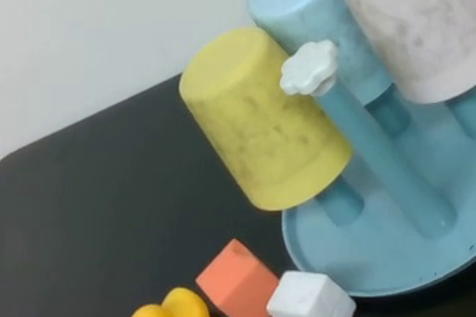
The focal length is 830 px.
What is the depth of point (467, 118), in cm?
38.8
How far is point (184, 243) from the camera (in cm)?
55.2
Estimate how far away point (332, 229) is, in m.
0.46
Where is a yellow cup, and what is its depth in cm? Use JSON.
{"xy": [275, 140], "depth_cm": 40.7}
